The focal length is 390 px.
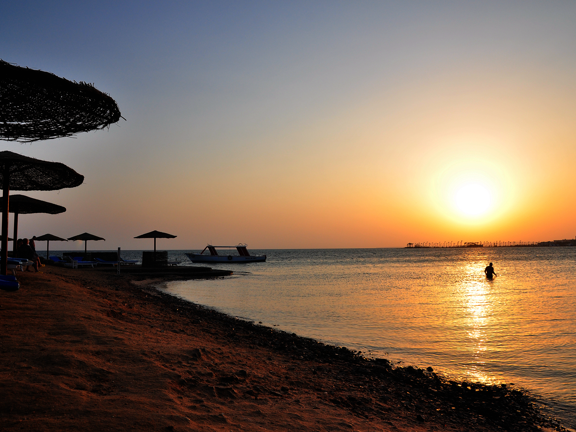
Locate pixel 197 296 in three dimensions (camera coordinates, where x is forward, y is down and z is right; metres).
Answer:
(17.98, 3.76, -4.20)

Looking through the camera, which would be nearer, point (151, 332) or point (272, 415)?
point (272, 415)

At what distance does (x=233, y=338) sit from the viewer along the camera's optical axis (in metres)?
8.40

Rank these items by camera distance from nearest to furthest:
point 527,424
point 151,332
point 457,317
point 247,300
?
1. point 527,424
2. point 151,332
3. point 457,317
4. point 247,300

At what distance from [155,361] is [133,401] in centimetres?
127

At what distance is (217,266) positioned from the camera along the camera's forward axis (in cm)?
5151

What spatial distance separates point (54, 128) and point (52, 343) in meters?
3.36

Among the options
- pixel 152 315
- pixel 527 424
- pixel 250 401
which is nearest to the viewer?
pixel 250 401

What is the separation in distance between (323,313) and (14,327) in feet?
32.9

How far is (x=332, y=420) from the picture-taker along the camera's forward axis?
393 cm

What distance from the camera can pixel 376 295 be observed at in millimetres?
19534

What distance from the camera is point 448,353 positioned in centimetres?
856

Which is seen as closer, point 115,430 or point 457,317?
point 115,430

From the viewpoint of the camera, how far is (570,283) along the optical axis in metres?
25.7

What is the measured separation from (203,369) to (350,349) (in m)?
4.64

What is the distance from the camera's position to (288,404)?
422 cm

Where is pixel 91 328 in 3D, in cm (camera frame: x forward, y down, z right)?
(556, 161, -282)

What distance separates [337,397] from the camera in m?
4.95

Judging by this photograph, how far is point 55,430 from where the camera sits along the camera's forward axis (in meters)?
2.76

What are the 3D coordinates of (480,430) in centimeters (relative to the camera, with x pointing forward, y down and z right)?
(465, 257, 231)

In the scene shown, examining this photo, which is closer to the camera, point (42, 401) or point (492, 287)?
point (42, 401)

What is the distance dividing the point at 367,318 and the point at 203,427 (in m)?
10.2

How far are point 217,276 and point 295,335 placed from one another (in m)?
22.9
